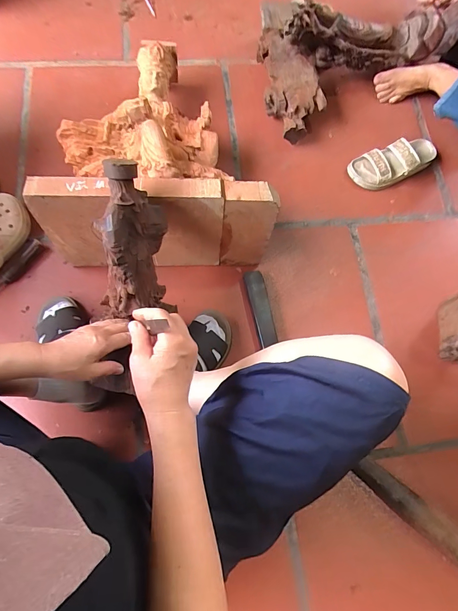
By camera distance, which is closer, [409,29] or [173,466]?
[173,466]

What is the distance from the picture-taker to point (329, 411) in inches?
13.81

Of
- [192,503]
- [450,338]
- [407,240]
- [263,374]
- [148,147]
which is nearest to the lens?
[192,503]

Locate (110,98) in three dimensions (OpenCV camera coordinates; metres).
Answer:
(-0.305, -0.532, 0.884)

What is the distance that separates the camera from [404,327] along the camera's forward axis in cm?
76.4

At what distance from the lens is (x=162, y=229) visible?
0.568 metres

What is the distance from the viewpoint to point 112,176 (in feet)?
1.619

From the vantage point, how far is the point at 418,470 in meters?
0.677

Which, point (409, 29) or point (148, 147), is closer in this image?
point (148, 147)

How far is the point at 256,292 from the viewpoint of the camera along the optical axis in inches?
29.23

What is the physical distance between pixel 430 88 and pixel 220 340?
87.9 centimetres

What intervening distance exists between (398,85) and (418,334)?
66.5 centimetres

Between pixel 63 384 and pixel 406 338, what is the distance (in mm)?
694

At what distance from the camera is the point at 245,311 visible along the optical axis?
767 millimetres

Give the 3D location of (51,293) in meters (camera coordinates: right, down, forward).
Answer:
(-0.380, -0.027, 0.734)

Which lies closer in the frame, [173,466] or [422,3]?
[173,466]

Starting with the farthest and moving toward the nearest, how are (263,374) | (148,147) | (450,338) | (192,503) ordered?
(450,338), (148,147), (263,374), (192,503)

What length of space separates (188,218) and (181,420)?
38.1 cm

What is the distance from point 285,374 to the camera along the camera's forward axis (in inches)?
14.89

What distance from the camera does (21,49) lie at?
1.027m

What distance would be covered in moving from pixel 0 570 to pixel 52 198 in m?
0.534

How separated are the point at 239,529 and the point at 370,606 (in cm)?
43.6

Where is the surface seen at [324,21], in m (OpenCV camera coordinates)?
(0.229, -0.678, 0.820)
